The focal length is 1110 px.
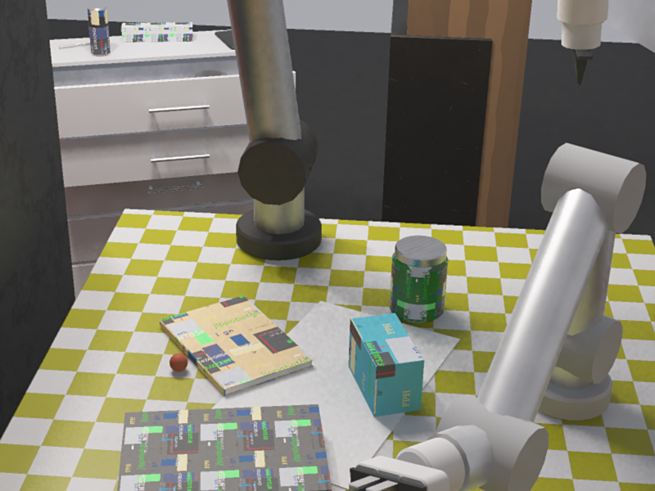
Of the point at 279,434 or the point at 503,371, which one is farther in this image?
the point at 279,434

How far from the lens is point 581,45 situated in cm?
160.8

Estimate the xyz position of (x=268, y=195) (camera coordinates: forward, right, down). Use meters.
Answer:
(1.766, -0.095, -0.079)

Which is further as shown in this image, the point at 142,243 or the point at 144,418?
the point at 142,243

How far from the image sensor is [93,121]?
291.6 cm

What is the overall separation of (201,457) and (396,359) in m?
0.282

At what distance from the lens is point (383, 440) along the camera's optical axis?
139.1cm

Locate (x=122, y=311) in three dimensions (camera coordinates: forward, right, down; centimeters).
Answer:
(165.7, -30.7, 9.9)

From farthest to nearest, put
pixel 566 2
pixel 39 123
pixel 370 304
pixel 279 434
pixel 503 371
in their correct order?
pixel 39 123, pixel 370 304, pixel 566 2, pixel 279 434, pixel 503 371

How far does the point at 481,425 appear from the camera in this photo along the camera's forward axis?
3.824 ft

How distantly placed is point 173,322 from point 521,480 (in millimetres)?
629

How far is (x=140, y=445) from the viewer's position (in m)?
1.316

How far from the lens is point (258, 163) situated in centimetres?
174.2

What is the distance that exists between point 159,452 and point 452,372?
0.440 metres

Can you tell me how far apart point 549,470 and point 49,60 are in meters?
1.063

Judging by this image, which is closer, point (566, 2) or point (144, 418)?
point (144, 418)

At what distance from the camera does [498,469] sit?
1.142m

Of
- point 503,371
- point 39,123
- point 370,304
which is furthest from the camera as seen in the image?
point 39,123

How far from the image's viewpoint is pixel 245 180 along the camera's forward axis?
1759 mm

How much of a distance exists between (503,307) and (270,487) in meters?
0.579

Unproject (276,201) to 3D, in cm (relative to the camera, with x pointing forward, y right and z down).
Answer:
(176.8, -8.2, -7.0)

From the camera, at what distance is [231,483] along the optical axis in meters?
1.259

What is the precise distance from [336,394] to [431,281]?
9.47 inches
